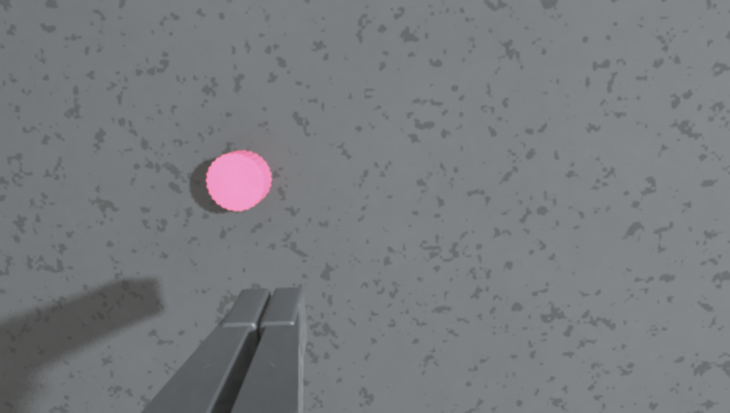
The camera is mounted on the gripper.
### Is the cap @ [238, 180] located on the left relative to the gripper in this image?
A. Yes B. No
A

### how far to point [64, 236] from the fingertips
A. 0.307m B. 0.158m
B

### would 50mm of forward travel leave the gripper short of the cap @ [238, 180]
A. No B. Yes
B

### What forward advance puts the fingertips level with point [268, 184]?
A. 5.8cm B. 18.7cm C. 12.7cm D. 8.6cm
D

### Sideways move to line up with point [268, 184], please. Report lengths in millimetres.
left 17mm

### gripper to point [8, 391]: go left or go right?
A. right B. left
B

